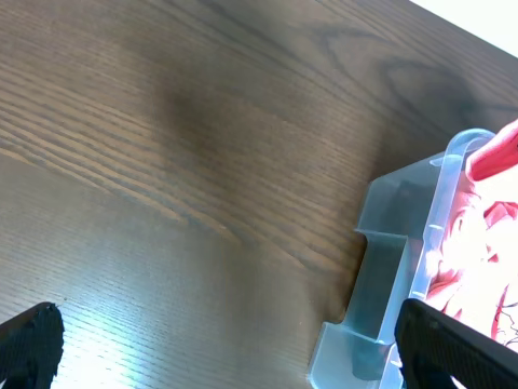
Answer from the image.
How far must I translate sideways so my jaws align with the pink garment at 493,254 in meters? Reply in plain English. Answer: 0.202 meters right or so.
Whether the container at 405,214 is to the gripper's right. (Y/N) Answer: Y
Quick check: fingertips to the container at 405,214, along the approach axis, how far in meters? Reply in plain English. Answer: 0.206 meters forward.
